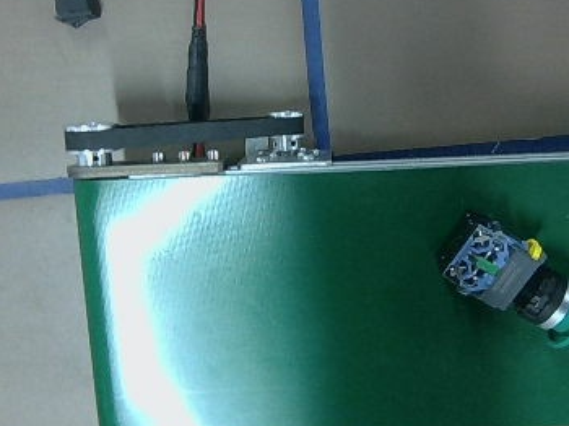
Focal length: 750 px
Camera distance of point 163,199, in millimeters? Around 392 millimetres.
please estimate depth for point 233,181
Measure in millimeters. Roughly 389 millimetres.
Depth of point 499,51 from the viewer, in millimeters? Maybe 440 millimetres.
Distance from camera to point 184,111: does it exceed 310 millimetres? Yes
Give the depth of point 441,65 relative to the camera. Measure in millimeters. Looks like 443 millimetres.
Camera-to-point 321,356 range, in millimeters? Somewhere near 405 millimetres.
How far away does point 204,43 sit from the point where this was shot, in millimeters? Roughly 443 millimetres from the viewpoint.
